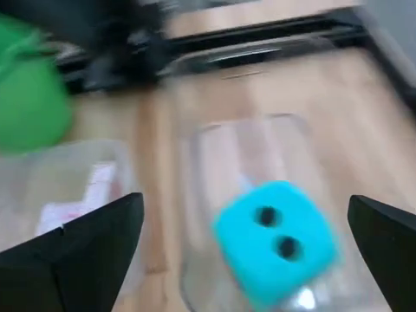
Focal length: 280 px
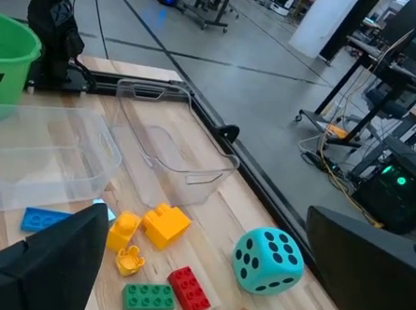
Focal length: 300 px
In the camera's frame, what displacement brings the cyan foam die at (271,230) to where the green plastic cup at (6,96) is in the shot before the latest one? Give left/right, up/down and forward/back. Left: 26.0 centimeters / up: 11.7 centimeters / forward: 7.7 centimeters.
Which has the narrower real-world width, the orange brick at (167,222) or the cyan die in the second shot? The orange brick.
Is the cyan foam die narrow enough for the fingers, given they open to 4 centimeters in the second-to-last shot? No.
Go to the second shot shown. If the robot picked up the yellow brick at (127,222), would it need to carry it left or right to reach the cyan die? Right.
